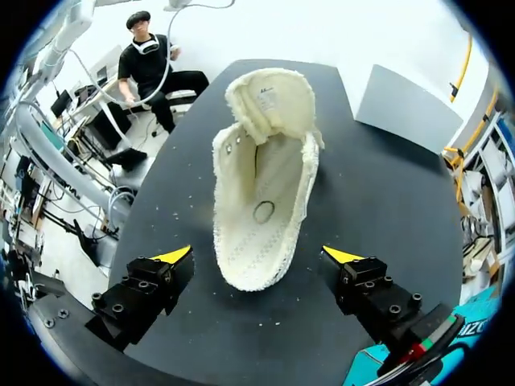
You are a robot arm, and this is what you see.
Prompt: From where the camera stands, is the shoe at pixel [265, 156] or the insole closer?
Response: The insole is closer.

Prompt: Teleop here, how wide is the shoe at pixel [265, 156] so I can set the jaws? Roughly is fine.
Response: The shoe at pixel [265, 156]: about 83 millimetres.

